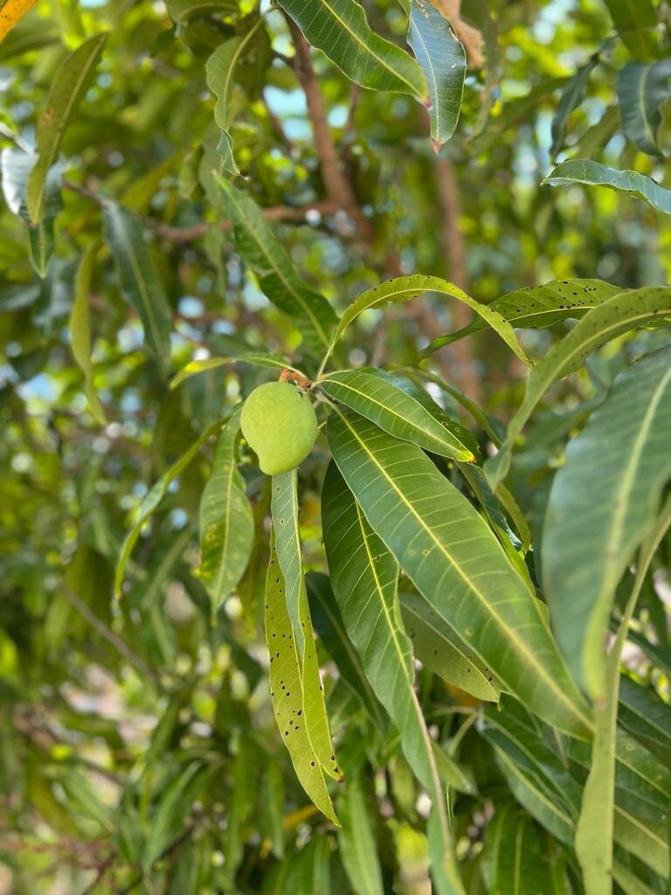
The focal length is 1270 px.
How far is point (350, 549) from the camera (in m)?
0.833
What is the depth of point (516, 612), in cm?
70.8
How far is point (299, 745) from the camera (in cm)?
81.3
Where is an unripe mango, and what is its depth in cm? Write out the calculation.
Location: (280, 426)
Opposite edges: (273, 382), (284, 472)
Span in pixels = √((284 - 273)² + (472 - 382)²) = 91 px
Real span ≈ 5.8 cm
Distance from the camera = focal length × real span / span in pixels = 1270 × 5.8 / 91 = 80.9 cm
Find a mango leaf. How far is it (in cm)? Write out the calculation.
Location: (455, 566)
Opposite edges: (337, 408), (587, 736)
Span in pixels = √((587 - 337)² + (736 - 408)²) = 412 px
Real span ≈ 23.8 cm
Distance from the camera = focal length × real span / span in pixels = 1270 × 23.8 / 412 = 73.4 cm
